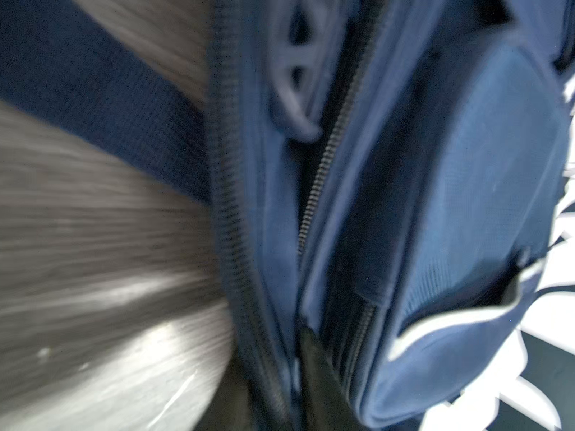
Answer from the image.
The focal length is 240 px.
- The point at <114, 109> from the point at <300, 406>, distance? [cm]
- 9.4 cm
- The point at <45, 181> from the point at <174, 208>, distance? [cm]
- 3.3 cm
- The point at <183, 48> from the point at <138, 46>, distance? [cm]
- 1.2 cm
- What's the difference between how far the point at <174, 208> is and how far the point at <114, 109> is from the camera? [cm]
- 2.1 cm
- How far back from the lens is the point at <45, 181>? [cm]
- 5.4 cm
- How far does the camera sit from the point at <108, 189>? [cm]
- 6.4 cm
